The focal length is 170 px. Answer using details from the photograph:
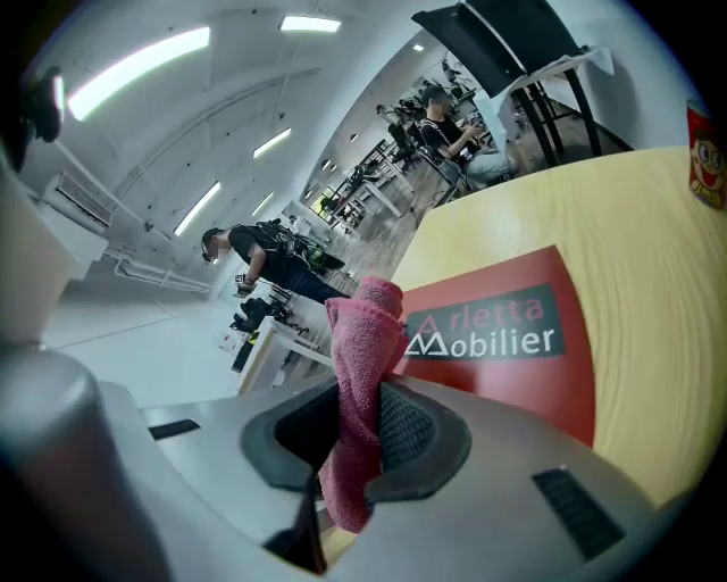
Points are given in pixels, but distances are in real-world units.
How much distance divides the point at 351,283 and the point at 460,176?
1761 mm

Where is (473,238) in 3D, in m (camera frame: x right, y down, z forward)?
(0.162, -0.068, 0.220)

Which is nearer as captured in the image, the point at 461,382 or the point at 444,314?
the point at 461,382

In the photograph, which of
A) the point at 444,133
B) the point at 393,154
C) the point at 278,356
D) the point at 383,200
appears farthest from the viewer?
the point at 393,154

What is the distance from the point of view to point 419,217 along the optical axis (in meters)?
1.912

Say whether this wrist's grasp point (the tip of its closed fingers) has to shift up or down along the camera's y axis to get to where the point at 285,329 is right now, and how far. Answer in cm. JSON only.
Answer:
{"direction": "down", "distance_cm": 43.6}

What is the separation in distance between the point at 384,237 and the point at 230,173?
4.404 metres

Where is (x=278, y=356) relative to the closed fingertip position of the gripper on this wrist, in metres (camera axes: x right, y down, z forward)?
(-0.919, 0.747, 1.612)

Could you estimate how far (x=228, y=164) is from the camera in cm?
297.9

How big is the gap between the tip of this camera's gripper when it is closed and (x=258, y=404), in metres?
0.061

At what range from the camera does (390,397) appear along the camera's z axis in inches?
2.79

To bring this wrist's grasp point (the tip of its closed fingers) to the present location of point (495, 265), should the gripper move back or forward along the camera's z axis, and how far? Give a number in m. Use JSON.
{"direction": "forward", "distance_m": 0.023}

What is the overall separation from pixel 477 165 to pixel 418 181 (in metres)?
1.785

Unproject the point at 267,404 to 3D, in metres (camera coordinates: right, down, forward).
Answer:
(-0.042, 0.053, 0.061)

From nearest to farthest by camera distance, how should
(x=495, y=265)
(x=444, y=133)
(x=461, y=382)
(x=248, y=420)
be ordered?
(x=248, y=420)
(x=461, y=382)
(x=495, y=265)
(x=444, y=133)

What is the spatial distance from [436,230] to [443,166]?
52.91 inches

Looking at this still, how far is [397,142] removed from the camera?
116.38 inches

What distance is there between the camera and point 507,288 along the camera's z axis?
0.111 meters

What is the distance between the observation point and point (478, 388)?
0.091 metres

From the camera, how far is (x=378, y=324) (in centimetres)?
8.0

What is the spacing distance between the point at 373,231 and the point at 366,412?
119.62 inches

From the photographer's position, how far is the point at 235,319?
92.66 inches

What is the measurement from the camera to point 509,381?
7.8 cm

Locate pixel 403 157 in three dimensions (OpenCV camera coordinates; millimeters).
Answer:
(905, -2756, 3165)

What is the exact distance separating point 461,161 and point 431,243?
4.773ft

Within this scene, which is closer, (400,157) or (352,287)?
(352,287)

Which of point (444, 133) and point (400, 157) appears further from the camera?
point (400, 157)
